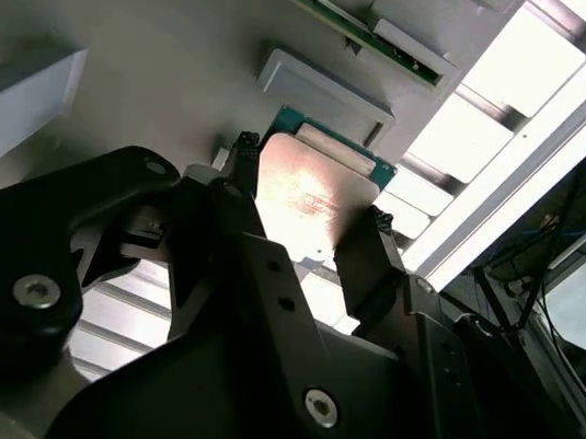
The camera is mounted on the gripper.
sensor-to-surface at (288, 69) distance: 16.9 centimeters
depth order the surface at (289, 149) vs the surface at (236, 58) - farther: the surface at (236, 58)
greater camera distance (the surface at (344, 84), the surface at (439, 377)): the surface at (344, 84)
farther target (the surface at (527, 257), the surface at (76, 23)): the surface at (527, 257)
the surface at (439, 377)–the surface at (344, 84) distance: 12.8 centimeters
